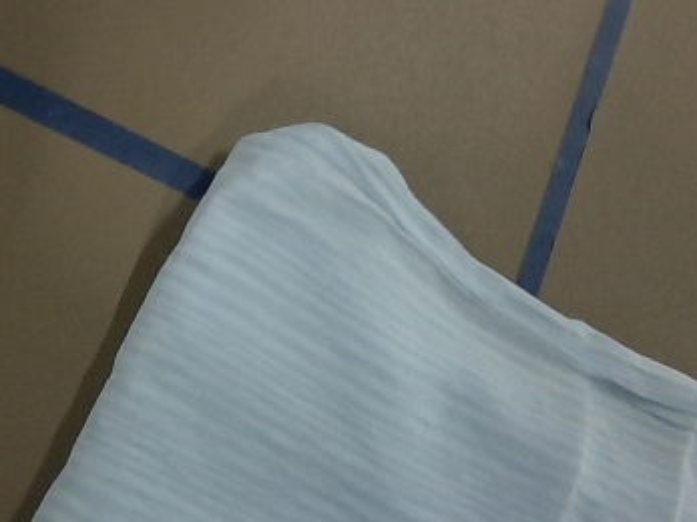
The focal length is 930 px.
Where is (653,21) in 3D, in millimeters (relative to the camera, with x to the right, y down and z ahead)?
(109, -87, 350)

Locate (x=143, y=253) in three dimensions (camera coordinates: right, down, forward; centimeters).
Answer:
(-5.9, -0.2, 26.6)

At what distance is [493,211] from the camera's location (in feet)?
1.039

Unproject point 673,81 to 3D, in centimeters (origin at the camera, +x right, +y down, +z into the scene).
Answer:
(11.7, -6.5, 35.3)

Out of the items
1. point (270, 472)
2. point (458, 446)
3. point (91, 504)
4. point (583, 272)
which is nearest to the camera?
point (91, 504)

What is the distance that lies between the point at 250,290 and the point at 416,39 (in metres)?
0.101

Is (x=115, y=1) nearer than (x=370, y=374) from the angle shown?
Yes

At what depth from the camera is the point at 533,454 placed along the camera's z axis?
1.044 feet

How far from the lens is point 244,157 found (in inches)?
10.75

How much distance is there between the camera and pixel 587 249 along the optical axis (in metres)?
0.332

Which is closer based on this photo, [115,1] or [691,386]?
[115,1]

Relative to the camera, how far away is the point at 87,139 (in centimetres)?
25.9

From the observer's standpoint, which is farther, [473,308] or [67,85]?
[473,308]

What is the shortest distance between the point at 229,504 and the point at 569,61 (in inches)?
7.43

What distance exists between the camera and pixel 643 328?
0.342m

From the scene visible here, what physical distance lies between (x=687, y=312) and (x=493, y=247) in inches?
3.31

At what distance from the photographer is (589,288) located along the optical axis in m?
0.332

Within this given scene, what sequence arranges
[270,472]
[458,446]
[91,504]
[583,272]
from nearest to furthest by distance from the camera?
1. [91,504]
2. [270,472]
3. [458,446]
4. [583,272]

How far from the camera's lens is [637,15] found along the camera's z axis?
1.138 feet

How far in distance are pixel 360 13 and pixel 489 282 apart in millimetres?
97

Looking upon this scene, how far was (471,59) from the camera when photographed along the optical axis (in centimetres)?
31.6

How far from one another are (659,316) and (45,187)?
8.58 inches

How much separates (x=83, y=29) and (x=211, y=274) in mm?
79
